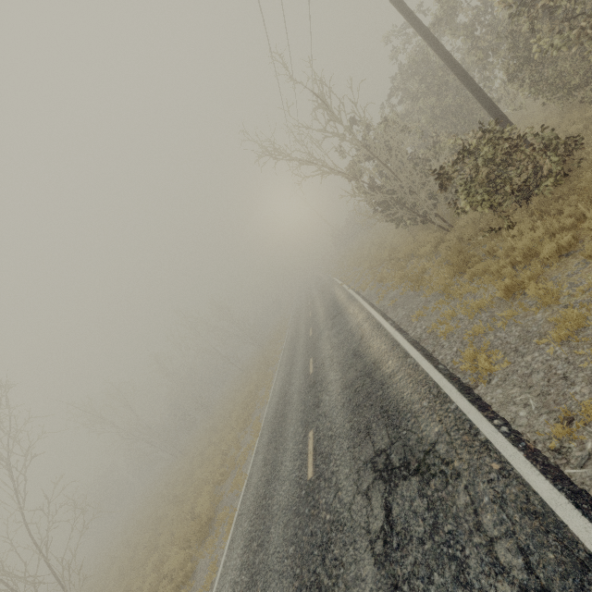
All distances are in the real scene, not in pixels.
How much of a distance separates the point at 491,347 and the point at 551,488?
2725 mm

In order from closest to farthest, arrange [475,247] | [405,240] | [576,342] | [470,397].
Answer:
[576,342], [470,397], [475,247], [405,240]

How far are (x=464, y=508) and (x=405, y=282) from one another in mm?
9008

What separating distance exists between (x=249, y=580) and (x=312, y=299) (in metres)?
26.2

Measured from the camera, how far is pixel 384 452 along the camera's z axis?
17.6 ft

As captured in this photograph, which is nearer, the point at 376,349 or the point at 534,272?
the point at 534,272

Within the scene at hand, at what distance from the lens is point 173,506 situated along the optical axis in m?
17.2

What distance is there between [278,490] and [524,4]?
42.0 feet

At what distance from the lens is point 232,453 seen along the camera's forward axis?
1510 centimetres

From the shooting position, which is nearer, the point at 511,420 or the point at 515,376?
the point at 511,420

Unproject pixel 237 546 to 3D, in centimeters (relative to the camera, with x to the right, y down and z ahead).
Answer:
(-149, 634, 750)

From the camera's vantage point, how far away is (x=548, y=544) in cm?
275

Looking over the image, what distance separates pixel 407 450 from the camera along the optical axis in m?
4.97

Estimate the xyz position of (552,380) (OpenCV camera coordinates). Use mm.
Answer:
(3479, 1147, 4012)

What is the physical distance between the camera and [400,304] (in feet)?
34.5

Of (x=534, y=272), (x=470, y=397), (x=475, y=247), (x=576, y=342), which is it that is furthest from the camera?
(x=475, y=247)

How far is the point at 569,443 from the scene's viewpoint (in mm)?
3318

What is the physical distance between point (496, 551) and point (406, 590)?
45.8 inches

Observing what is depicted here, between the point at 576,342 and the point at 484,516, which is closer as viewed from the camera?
the point at 484,516

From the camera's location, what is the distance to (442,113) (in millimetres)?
14508

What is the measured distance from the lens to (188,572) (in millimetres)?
9047
